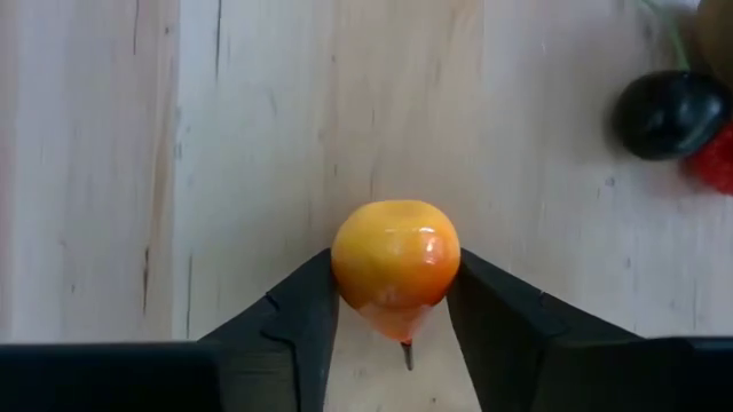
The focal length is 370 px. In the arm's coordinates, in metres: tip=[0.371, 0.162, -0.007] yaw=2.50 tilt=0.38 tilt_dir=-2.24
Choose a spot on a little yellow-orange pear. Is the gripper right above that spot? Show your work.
Little yellow-orange pear: pixel (396, 267)
Going straight down, the gripper lands at: (398, 268)
Offset right in the image ≈ -0.003 m
Offset up in the image ≈ 0.004 m
Image right, in the arm's axes = (cos(yaw), sin(yaw)) = (cos(2.50), sin(2.50)) = (-0.801, 0.598)
Image up, in the arm's axes = (-sin(yaw), cos(yaw)) = (-0.598, -0.801)
Move = offset right · image right + offset up · image up = -0.003 · (-0.801, 0.598) + 0.004 · (-0.598, -0.801) = (0.000, -0.005) m
Goal = tip + move = (0.371, 0.162) + (0.000, -0.005) = (0.371, 0.157) m
Length of the move = √(0.000² + (-0.005)²) = 0.005 m
Lined up (within 0.02 m)? 0.005 < 0.02, so yes
